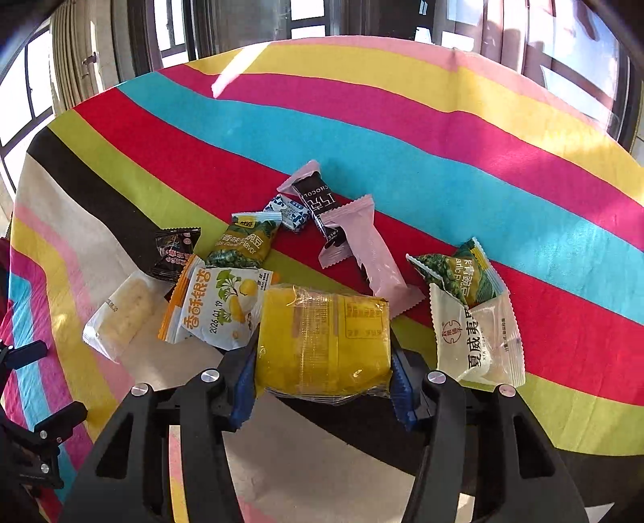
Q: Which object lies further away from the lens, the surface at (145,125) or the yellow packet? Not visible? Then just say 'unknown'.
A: The surface at (145,125).
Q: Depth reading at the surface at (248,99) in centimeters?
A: 22.6 cm.
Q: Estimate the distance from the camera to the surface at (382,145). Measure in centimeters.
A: 18.1 cm.
